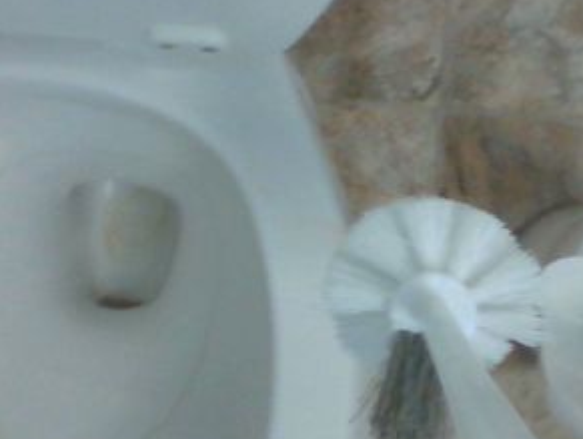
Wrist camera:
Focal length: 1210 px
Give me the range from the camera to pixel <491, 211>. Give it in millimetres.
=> 960 mm
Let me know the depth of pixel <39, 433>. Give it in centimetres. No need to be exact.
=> 72 cm
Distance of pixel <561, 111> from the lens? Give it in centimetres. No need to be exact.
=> 96 cm
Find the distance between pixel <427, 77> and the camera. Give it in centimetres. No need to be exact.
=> 97 cm
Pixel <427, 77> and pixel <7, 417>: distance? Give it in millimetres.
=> 434 mm
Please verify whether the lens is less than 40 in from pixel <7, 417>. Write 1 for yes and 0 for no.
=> 1
